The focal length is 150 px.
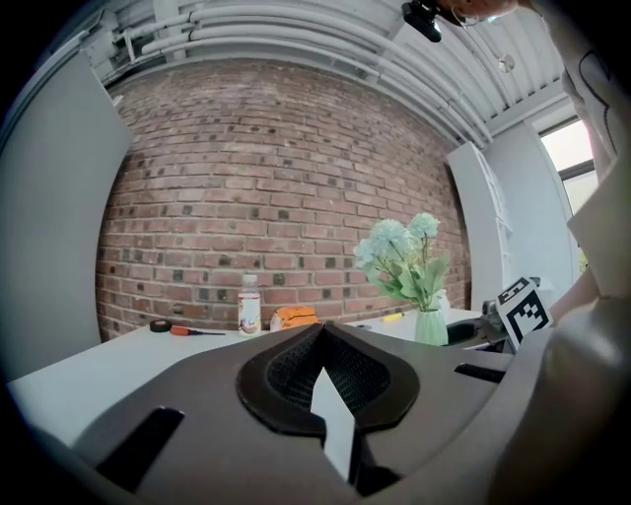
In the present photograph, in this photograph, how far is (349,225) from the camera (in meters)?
0.604

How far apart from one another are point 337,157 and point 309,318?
0.687 m

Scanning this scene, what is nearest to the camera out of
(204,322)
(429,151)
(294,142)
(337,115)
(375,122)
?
(204,322)

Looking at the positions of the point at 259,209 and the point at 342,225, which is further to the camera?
the point at 342,225

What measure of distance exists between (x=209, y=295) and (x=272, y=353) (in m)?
0.498

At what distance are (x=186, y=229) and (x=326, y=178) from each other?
0.577m

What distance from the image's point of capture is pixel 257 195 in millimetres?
505

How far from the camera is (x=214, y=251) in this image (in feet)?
1.444

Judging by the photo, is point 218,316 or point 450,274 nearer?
point 218,316

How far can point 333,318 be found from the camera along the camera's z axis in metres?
0.535

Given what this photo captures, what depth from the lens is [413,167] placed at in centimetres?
81.3

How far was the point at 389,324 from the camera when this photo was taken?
47.0 cm

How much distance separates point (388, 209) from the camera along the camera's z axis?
26.95 inches

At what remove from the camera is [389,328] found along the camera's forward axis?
437 mm

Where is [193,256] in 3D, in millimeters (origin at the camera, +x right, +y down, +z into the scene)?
(-422, 17, 415)

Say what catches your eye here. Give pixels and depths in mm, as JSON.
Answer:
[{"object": "vase", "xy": [430, 326], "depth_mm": 183}]

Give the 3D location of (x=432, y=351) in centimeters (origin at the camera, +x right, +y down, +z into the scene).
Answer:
(5.9, 5.3, 5.9)

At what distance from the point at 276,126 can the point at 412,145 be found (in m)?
0.962
